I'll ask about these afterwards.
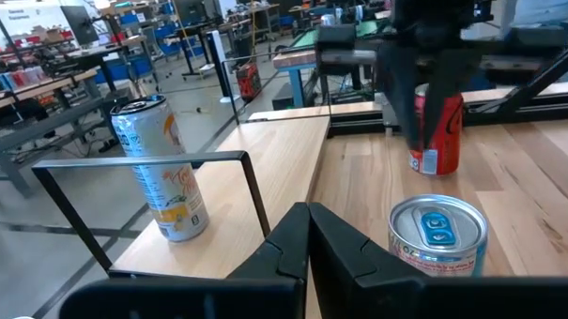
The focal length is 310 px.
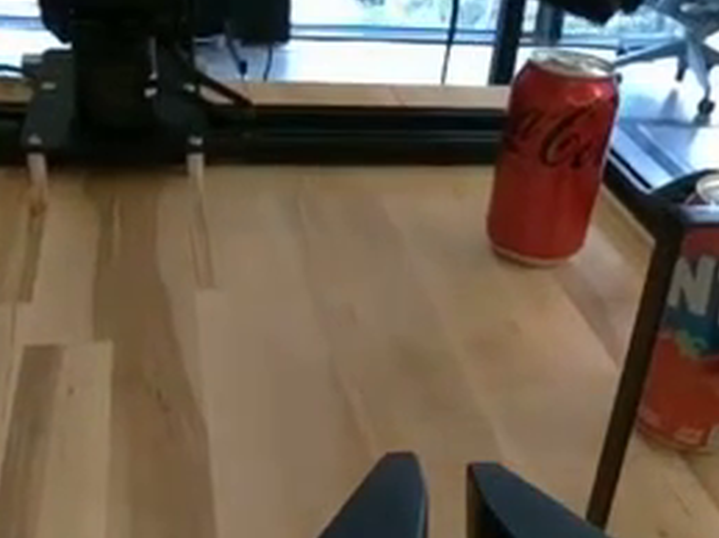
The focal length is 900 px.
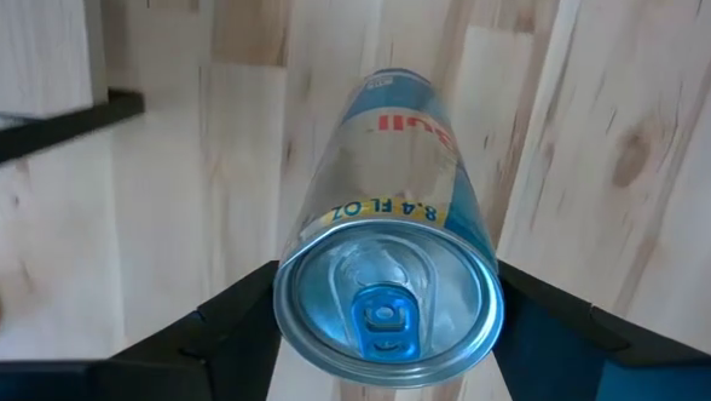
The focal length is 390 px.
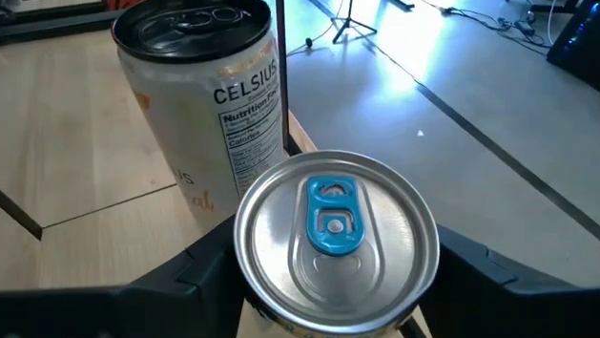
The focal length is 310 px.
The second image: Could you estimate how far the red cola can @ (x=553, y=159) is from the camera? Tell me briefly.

The depth of the red cola can @ (x=553, y=159) is 54.4 centimeters.

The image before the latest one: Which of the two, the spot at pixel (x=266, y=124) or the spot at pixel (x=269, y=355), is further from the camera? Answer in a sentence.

Of the spot at pixel (x=266, y=124) and the spot at pixel (x=269, y=355), the more distant from the viewpoint is the spot at pixel (x=266, y=124).

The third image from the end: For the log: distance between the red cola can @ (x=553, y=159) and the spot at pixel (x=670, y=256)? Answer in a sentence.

The distance separating the red cola can @ (x=553, y=159) and the spot at pixel (x=670, y=256) is roughly 31.5 centimeters.

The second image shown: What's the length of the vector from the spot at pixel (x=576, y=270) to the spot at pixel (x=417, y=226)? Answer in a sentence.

From the spot at pixel (x=576, y=270) to the spot at pixel (x=417, y=226) it is 11.0 centimeters.

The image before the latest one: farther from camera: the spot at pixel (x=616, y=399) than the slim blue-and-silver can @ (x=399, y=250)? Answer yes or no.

no

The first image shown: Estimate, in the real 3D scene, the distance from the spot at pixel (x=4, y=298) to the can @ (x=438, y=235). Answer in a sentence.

The estimated distance from the can @ (x=438, y=235) to the spot at pixel (x=4, y=298) is 225.4 centimeters.

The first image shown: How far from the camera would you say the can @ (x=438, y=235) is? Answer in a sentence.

Relative to the camera, the can @ (x=438, y=235) sits at a depth of 16.6 centimeters.

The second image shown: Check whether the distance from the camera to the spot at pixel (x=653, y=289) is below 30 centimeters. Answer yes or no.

yes

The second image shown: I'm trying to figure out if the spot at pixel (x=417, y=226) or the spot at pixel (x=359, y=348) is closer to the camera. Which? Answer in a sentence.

Of the two, the spot at pixel (x=417, y=226) and the spot at pixel (x=359, y=348), the one nearest the camera is the spot at pixel (x=359, y=348).

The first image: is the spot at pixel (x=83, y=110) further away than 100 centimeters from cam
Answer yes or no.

yes

